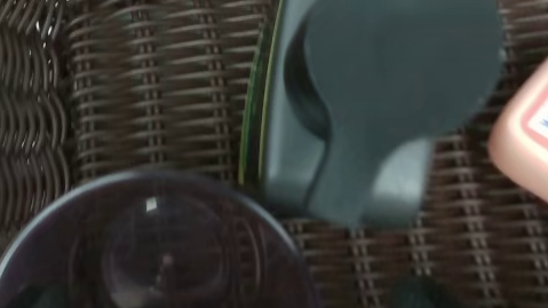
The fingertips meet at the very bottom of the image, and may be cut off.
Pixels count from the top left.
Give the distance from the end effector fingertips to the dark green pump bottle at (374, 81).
The gap is 47 millimeters.
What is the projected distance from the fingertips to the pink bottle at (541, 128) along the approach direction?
Estimated 84 millimeters.
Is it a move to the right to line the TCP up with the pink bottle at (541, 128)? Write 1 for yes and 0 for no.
1
